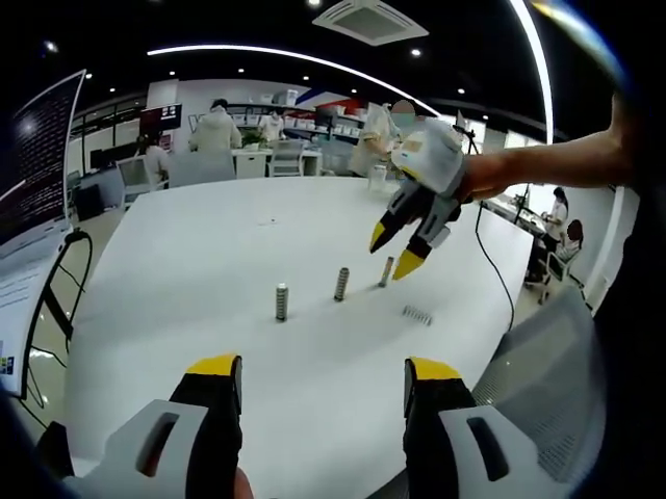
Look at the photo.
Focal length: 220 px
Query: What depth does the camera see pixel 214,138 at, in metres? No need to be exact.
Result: About 1.90 metres.
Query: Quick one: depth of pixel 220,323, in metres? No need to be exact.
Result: The depth is 0.27 metres.
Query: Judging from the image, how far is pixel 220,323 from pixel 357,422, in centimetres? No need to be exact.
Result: I get 22 centimetres.
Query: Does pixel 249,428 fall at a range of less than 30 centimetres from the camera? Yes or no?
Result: yes
